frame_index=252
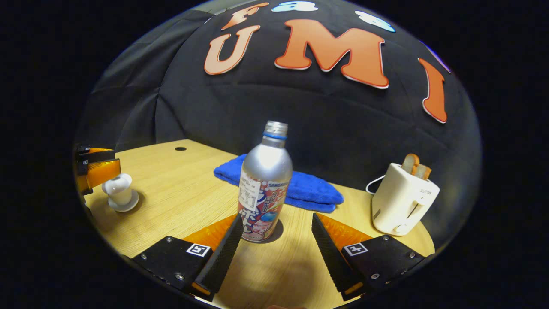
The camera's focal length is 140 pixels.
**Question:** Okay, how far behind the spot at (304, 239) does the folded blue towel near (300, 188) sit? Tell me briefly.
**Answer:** Just about 13.0 centimeters.

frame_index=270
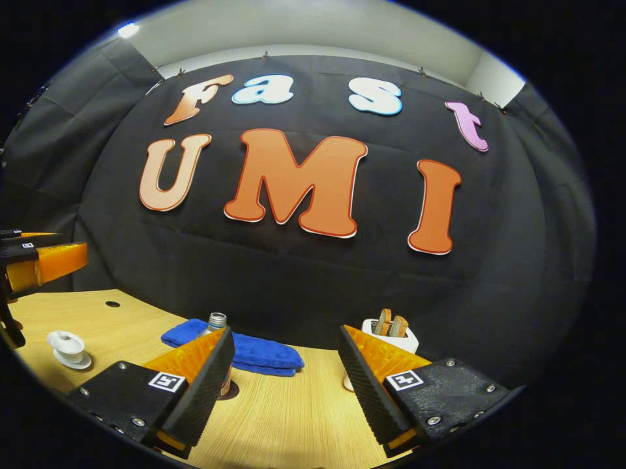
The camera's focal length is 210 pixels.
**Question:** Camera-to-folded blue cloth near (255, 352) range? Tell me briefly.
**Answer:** It's 39.1 centimeters away.

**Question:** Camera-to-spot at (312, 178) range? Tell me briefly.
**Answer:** 48.5 centimeters from the camera.

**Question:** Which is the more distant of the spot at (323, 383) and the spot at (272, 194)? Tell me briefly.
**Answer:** The farther one is the spot at (272, 194).

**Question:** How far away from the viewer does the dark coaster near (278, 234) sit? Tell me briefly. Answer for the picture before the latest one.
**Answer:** Estimated at 19.7 centimeters.

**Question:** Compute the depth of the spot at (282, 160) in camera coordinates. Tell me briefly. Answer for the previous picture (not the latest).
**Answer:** Approximately 13.5 centimeters.

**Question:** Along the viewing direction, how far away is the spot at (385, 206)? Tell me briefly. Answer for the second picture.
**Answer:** I'd estimate 48.2 centimeters.

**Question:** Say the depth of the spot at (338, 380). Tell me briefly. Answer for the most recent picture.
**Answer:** It's about 36.3 centimeters away.

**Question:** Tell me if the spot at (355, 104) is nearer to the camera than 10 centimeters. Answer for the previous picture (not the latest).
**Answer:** no

